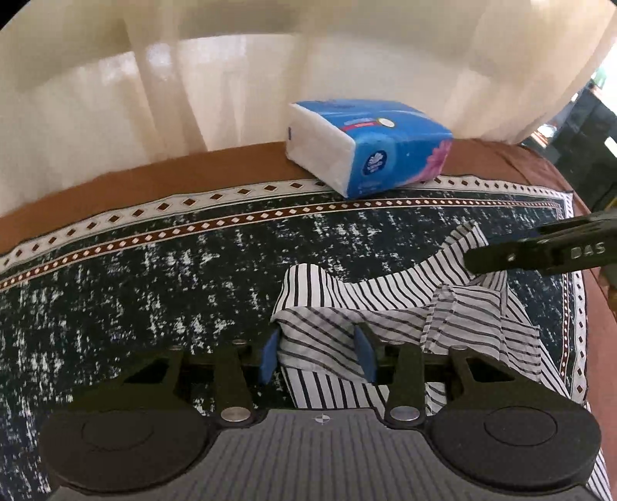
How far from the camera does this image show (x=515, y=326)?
17.5cm

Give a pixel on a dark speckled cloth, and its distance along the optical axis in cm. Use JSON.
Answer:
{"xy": [154, 293], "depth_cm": 15.4}

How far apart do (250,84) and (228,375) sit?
0.219 m

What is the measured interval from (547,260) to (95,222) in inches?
12.48

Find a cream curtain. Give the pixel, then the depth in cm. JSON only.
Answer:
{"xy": [193, 96], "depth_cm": 18.2}

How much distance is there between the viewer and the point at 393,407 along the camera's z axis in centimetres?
6.2

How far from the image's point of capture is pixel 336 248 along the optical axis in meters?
0.198

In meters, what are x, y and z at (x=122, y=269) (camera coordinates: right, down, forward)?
(-0.129, 0.001, 0.157)

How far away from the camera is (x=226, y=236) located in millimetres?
187

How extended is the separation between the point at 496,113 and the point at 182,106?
422 mm

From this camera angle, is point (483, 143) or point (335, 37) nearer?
point (335, 37)

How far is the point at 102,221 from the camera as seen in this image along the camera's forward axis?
173 mm

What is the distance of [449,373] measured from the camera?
0.083 metres

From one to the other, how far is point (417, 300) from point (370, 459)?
148 mm

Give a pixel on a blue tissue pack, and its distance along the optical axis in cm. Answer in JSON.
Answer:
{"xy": [366, 147], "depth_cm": 19.3}

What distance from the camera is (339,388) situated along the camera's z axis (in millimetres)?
141

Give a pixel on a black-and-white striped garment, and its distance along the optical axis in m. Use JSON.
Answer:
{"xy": [390, 308], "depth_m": 0.174}

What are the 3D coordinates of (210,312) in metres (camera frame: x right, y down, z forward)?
(-0.062, 0.025, 0.156)

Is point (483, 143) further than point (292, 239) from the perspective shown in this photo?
Yes

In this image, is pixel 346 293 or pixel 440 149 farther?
pixel 440 149

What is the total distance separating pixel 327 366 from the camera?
143 millimetres
